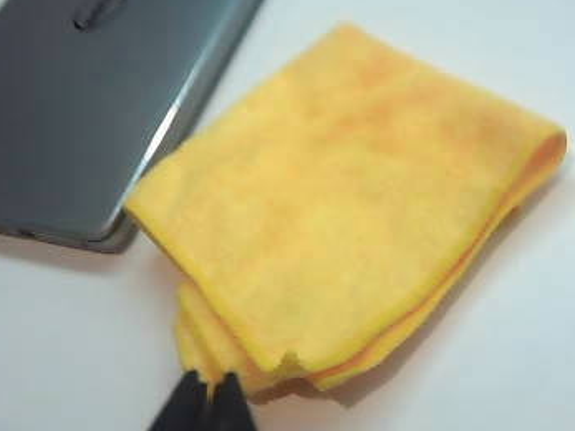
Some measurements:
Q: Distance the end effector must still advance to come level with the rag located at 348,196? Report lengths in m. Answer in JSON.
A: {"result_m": 0.195}
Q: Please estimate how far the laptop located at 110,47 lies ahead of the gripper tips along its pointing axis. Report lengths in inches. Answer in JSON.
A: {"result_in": 14.1}
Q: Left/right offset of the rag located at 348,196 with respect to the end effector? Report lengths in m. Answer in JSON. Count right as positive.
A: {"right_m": 0.033}
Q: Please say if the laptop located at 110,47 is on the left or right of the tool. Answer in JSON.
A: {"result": "left"}
